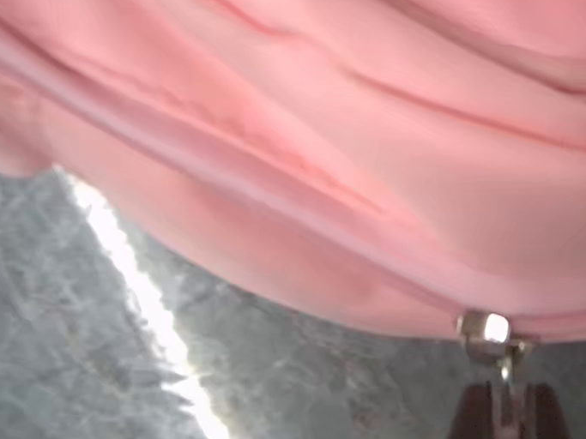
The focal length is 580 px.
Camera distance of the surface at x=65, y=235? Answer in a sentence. Looking through the camera, the surface at x=65, y=235 is about 14.9 cm away.
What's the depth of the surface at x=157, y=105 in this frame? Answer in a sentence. The scene depth at the surface at x=157, y=105 is 9.9 cm.
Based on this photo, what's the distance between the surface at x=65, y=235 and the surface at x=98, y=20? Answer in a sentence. The 3D distance between the surface at x=65, y=235 and the surface at x=98, y=20 comes to 6.1 cm.
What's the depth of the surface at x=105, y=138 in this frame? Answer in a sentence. The camera is separated from the surface at x=105, y=138 by 10.5 cm.
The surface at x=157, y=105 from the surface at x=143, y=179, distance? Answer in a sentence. The distance separating the surface at x=157, y=105 and the surface at x=143, y=179 is roughly 1.3 cm.
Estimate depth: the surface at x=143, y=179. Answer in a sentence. The depth of the surface at x=143, y=179 is 10.7 cm.
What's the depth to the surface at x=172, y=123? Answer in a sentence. Looking through the camera, the surface at x=172, y=123 is about 9.9 cm away.
